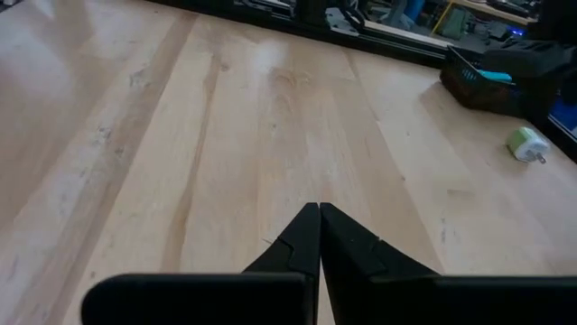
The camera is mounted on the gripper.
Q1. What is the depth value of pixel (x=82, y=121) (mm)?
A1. 231 millimeters

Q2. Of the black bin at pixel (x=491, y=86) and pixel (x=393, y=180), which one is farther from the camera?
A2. The black bin at pixel (x=491, y=86)

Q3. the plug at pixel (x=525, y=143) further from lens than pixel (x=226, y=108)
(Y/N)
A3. Y

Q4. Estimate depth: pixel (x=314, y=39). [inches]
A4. 19.0 inches

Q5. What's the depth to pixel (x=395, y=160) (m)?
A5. 0.300 meters

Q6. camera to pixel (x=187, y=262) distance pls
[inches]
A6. 6.8 inches

